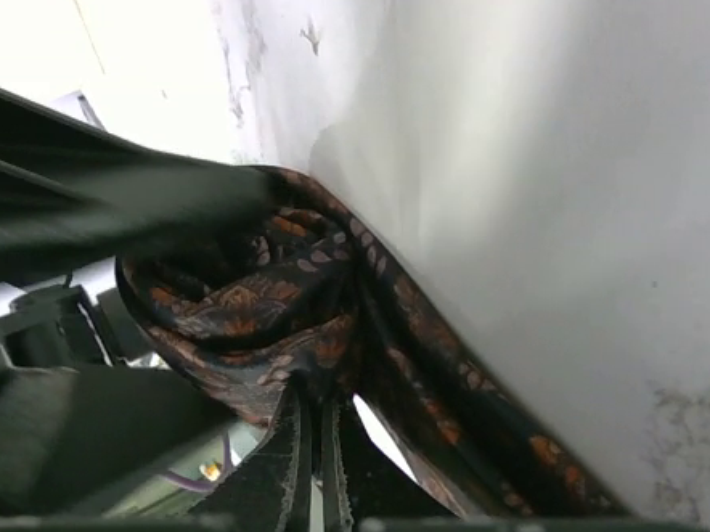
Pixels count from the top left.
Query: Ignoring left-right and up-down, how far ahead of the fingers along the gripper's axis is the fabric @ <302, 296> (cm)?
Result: 0.8
